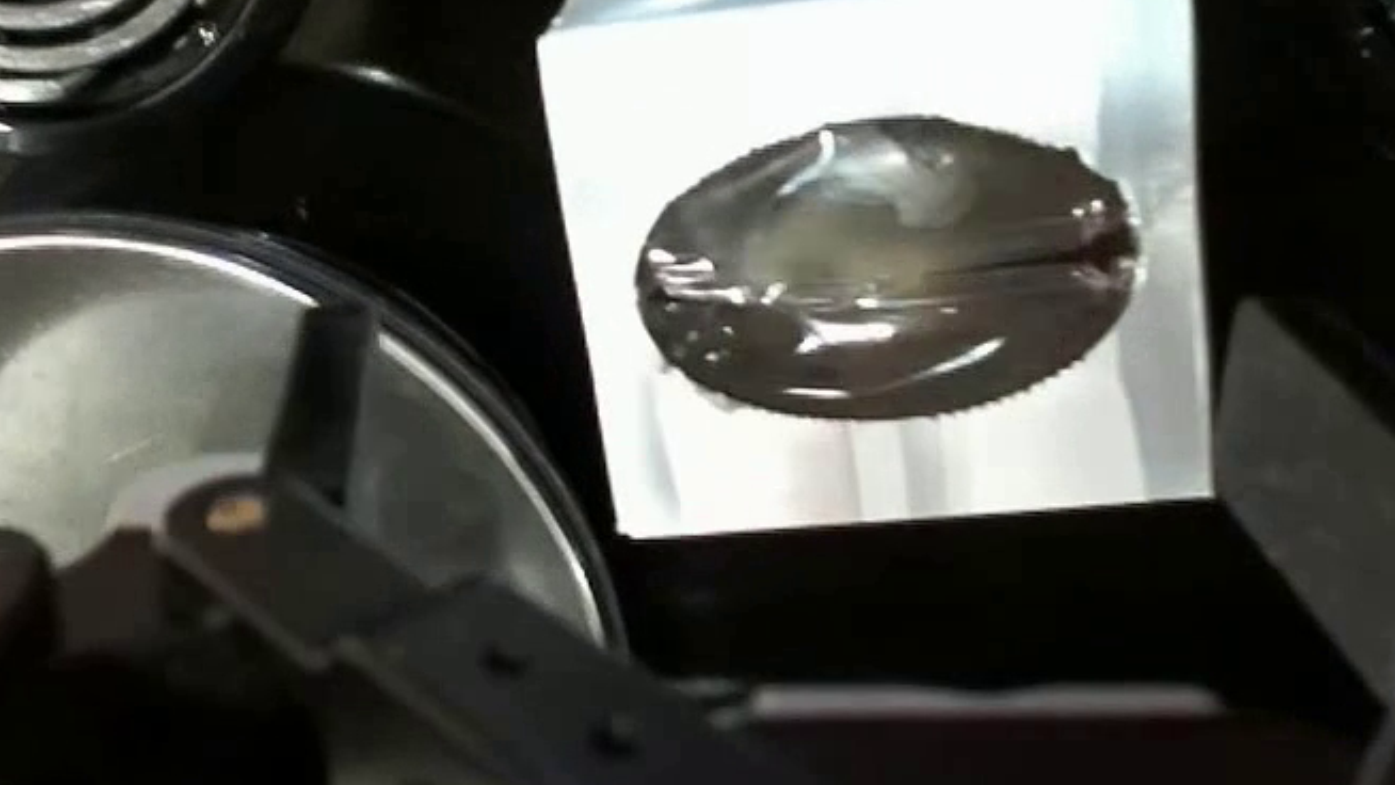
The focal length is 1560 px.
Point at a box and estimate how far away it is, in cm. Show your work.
Position in the image: (864, 75)
Endpoints: (567, 221), (1194, 177)
Span in pixels = √((1194 - 567)² + (221 - 177)²) = 629 px
True span ≈ 11.9 cm
Depth = focal length × true span / span in pixels = 1560 × 11.9 / 629 = 29.5 cm
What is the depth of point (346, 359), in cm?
14.4
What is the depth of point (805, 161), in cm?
30.1
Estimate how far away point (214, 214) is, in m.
0.475
